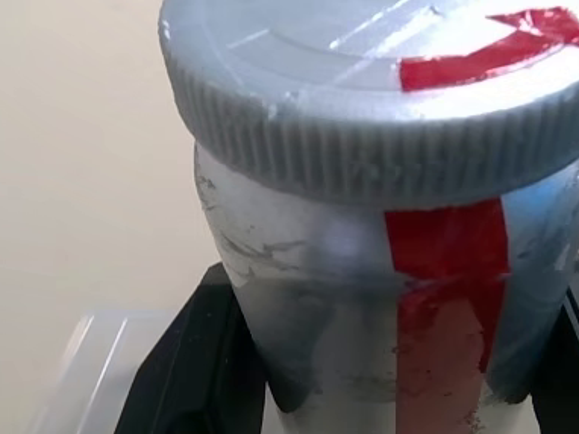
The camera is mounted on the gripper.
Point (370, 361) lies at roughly 8.4 centimetres from the camera.
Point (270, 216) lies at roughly 7.4 centimetres from the camera.
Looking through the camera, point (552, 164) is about 6.4 centimetres away.
